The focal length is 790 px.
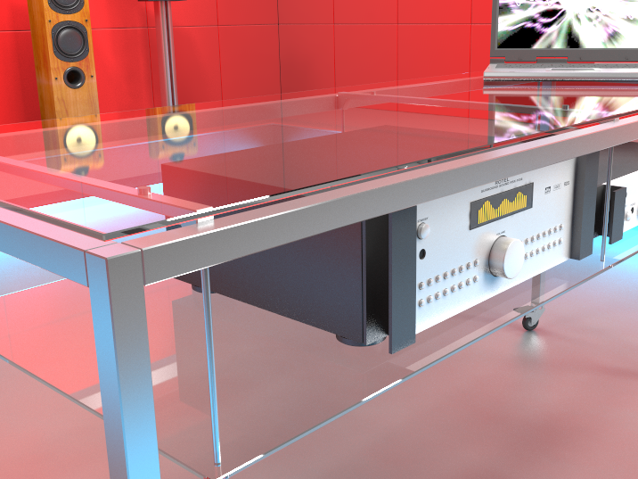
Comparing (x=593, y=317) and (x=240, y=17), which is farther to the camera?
(x=240, y=17)

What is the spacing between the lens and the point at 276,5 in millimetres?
5129

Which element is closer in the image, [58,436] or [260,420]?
[260,420]

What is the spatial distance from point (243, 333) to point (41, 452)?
2.92 feet

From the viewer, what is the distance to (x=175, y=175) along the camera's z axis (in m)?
0.65

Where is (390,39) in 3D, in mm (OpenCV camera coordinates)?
(415, -1154, 4548)

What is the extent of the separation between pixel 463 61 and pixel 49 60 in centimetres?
209

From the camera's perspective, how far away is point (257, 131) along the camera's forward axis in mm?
885

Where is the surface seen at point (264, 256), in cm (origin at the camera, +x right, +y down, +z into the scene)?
(-6, 2, 87)

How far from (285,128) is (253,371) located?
284 mm

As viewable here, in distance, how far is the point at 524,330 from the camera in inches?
81.7

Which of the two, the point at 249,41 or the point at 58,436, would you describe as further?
the point at 249,41

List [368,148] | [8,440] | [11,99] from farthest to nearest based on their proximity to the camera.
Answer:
[11,99] > [8,440] > [368,148]

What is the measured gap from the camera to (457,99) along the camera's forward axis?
3.83 feet

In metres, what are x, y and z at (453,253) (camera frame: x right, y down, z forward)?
(0.14, 0.02, 0.84)

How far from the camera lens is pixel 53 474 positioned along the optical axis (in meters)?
1.49

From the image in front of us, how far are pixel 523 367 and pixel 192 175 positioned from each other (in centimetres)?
139

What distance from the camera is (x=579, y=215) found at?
1021 millimetres

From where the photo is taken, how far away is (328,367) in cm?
78

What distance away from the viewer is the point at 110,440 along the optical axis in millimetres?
533

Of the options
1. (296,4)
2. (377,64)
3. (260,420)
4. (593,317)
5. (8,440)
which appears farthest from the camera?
(296,4)

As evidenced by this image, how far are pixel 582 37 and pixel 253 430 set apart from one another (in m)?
1.26

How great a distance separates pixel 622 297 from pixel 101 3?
318cm
